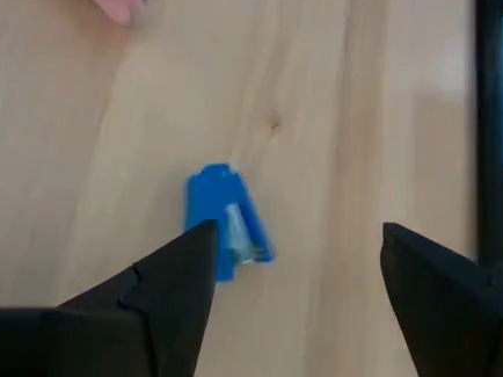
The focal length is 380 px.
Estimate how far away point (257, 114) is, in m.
0.15
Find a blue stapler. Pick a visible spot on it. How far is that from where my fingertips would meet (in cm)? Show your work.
Where the fingertips would meet: at (297, 237), depth: about 11.0 cm
Blue stapler: at (217, 193), depth: about 12.5 cm
Forward = object depth - fingertip depth = 12.5 - 11.0 = 1.5 cm
Right of the fingertips: about -2.5 cm
Down from the fingertips: about -1.2 cm
Total distance = sqrt(forward^2 + right^2 + down^2) = sqrt(1.5^2 + (-2.5)^2 + (-1.2)^2) = 3.2 cm
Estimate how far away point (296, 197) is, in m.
0.15
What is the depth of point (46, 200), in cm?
11.7
